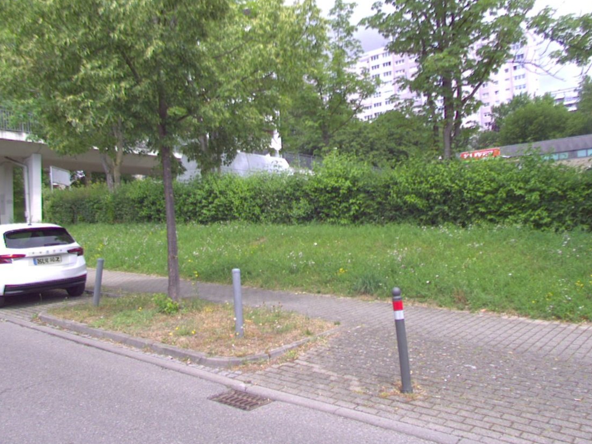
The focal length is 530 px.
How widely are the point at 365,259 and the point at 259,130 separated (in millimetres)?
3264

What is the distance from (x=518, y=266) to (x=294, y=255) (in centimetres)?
437

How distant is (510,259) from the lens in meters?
9.00

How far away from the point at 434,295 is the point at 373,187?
5.10 metres

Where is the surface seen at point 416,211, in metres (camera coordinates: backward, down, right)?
(-12.28, -0.23, 2.73)

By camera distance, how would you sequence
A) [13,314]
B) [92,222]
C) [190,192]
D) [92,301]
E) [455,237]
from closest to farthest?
1. [13,314]
2. [92,301]
3. [455,237]
4. [190,192]
5. [92,222]

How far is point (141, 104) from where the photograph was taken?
6702 millimetres

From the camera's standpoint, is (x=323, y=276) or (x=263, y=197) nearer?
(x=323, y=276)

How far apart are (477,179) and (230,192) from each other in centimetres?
726

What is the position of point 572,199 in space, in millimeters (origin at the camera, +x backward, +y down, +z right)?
(-10317, -413, 5241)

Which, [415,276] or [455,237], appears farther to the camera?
[455,237]

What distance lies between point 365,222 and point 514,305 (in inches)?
239

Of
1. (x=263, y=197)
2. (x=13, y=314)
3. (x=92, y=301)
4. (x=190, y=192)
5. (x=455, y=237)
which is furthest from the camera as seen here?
(x=190, y=192)

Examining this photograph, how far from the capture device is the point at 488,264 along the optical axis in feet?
28.5

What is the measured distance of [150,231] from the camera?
53.4 ft

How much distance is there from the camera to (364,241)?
11.3 meters

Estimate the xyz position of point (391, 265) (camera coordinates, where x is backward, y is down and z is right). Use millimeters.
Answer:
(-9328, 738, 1643)

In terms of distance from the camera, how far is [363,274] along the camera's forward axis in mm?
9337

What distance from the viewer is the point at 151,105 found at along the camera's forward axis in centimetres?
739

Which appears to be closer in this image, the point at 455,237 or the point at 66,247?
the point at 66,247

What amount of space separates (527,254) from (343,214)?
5.37 metres

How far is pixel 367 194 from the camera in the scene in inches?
513

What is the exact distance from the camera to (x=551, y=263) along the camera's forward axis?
26.9ft
